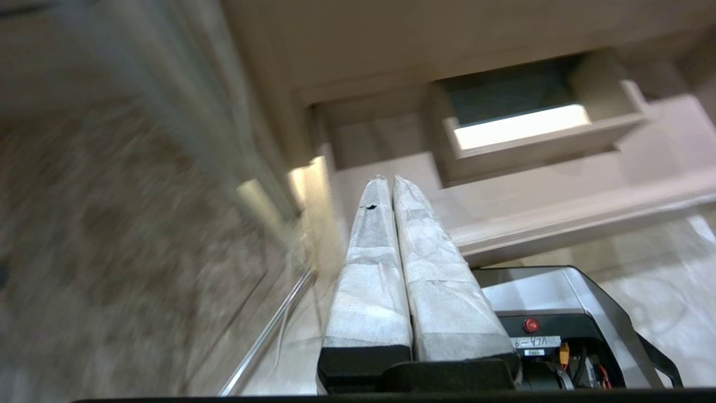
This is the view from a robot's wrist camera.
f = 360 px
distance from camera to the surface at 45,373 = 92.6 centimetres.
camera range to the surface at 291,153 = 82.5 centimetres.
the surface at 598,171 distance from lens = 82.5 centimetres.
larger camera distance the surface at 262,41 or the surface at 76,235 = The surface at 76,235.
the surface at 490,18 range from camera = 56.6 centimetres.
